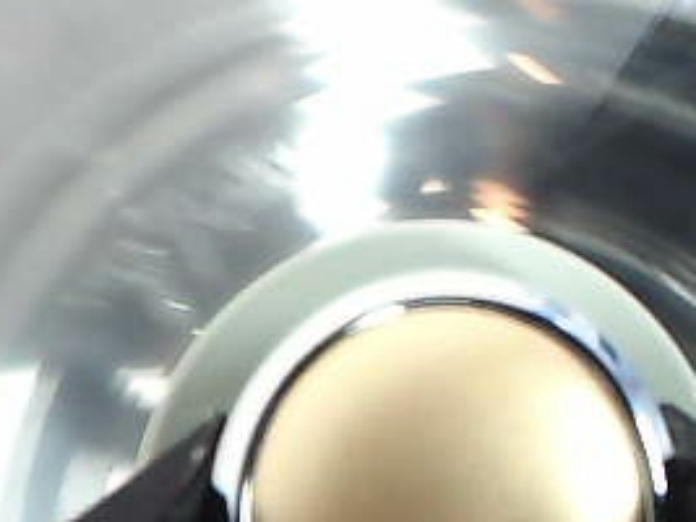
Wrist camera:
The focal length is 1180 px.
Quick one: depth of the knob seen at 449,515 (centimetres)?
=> Somewhere near 10.5 centimetres.
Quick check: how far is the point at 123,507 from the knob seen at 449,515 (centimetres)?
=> Approximately 2.9 centimetres.
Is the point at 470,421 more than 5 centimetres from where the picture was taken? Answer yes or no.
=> yes
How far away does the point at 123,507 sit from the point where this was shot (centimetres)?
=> That's 10.9 centimetres.
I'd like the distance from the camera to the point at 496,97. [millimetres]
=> Maybe 190 millimetres.
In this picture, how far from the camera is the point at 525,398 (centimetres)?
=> About 10.8 centimetres from the camera.
